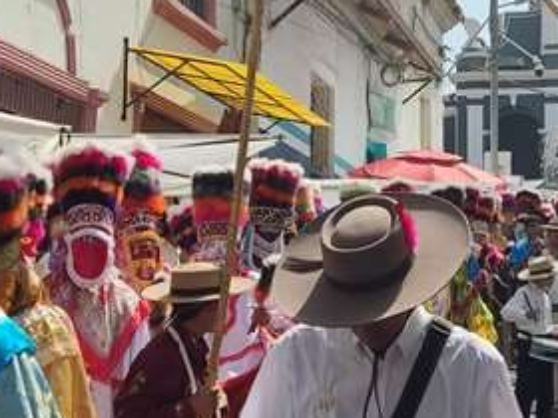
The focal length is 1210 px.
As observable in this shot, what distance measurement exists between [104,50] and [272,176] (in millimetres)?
6448

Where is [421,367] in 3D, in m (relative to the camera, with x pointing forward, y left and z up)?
(3.23, -0.38, -0.42)

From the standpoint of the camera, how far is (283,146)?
38.9ft

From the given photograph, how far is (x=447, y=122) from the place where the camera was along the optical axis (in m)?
65.6

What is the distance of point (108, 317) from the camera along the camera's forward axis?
21.7ft

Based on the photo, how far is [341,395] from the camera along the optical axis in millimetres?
3293

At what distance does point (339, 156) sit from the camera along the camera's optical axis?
26.2 m

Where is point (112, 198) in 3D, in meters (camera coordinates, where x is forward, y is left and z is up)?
(6.87, 0.92, 0.07)

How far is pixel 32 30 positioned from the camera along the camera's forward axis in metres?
13.1

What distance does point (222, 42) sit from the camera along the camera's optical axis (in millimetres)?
18130

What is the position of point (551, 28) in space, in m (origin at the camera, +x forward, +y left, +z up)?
(60.12, -13.86, 9.19)

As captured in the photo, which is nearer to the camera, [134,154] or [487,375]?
[487,375]

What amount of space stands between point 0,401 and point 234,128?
49.4 feet

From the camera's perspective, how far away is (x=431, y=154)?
16616mm

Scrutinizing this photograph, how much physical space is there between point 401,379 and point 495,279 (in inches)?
468

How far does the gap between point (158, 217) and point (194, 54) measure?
915 centimetres

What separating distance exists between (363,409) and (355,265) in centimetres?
39

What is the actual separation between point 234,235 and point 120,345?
9.52 ft

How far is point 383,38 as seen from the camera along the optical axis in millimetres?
28095
